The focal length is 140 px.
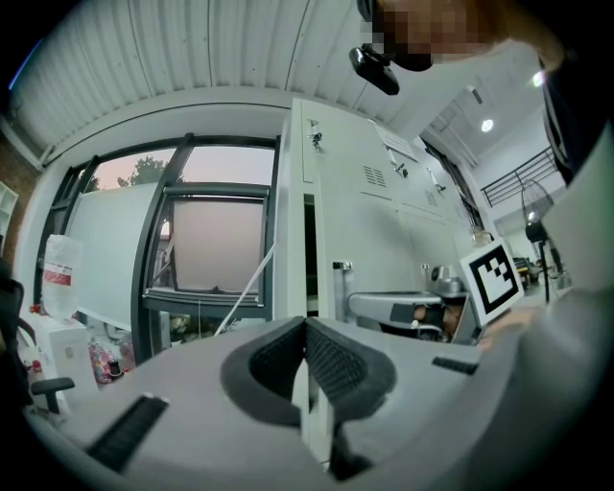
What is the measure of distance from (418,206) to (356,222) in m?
0.278

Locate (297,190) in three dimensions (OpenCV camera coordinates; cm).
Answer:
(-1.8, -11.0, 27.3)

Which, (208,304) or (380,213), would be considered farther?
(208,304)

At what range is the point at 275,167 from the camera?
1.134m

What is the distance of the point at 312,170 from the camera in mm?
299

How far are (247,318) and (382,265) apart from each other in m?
0.969

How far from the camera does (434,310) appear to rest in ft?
0.354

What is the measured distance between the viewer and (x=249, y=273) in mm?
999

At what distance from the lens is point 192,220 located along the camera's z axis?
0.933m

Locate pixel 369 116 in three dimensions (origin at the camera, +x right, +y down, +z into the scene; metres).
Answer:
(0.693, -1.434, 1.205)

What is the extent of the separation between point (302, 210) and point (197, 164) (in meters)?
1.430

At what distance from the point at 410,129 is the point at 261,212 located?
5.795ft

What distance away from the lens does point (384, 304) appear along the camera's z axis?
13.5 cm

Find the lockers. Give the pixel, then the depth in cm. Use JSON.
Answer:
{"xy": [384, 241], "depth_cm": 29.4}

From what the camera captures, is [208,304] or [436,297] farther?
[208,304]

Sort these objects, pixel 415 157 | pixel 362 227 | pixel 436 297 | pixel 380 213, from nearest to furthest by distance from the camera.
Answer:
pixel 436 297
pixel 362 227
pixel 380 213
pixel 415 157

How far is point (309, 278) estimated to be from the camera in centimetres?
23.3

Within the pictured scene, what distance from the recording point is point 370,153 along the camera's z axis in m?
0.387
